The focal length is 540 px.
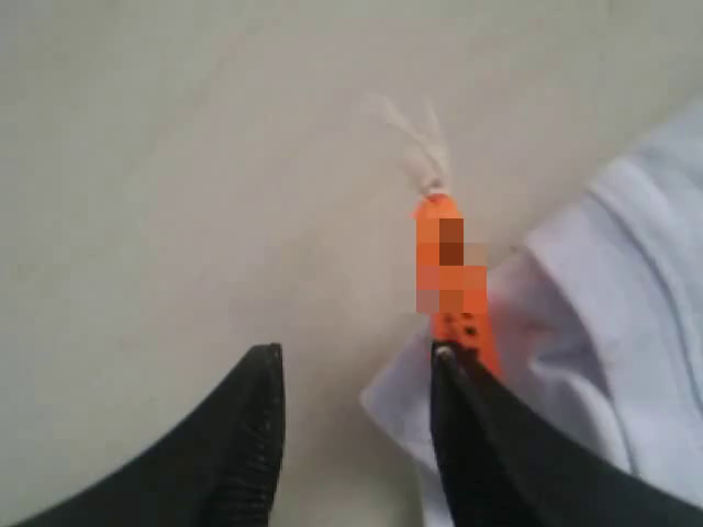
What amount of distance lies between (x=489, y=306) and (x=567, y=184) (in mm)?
39

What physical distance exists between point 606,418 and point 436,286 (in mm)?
54

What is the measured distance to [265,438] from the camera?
3.93 inches

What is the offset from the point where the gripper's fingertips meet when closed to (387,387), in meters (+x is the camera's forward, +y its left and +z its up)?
(0.041, -0.010, -0.012)

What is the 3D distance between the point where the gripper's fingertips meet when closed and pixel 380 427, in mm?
48

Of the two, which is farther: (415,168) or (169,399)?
(169,399)

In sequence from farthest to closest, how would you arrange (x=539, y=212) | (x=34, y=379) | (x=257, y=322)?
(x=34, y=379), (x=257, y=322), (x=539, y=212)

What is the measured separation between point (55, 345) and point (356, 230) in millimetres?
139

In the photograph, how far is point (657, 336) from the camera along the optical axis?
133mm

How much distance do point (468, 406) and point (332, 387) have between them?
0.089 metres

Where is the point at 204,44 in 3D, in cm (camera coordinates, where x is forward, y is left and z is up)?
(20.2, 5.4, 7.2)

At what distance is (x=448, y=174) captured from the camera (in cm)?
16.0

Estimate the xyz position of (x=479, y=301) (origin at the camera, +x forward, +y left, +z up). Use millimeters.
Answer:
(153, -37, -18)

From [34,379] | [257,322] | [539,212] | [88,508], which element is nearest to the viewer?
[88,508]

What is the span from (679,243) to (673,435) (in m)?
0.046

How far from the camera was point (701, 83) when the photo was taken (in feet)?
0.445

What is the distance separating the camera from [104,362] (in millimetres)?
210

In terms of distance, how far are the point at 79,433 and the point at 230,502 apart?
167 mm

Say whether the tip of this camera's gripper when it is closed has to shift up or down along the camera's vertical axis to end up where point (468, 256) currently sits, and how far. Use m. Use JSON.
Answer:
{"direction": "up", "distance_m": 0.027}

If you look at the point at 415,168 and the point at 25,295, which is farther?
the point at 25,295

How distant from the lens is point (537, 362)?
14.4cm

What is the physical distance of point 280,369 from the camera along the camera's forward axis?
0.114m

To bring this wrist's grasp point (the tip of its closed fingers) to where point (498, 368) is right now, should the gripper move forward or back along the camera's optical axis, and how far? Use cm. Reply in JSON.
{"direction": "forward", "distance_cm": 3.0}

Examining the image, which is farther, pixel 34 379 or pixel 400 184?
pixel 34 379

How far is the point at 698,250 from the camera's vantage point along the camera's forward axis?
133 millimetres

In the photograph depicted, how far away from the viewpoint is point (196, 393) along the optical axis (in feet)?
0.629

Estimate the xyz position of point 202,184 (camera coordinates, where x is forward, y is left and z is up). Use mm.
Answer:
(198, 54, 20)
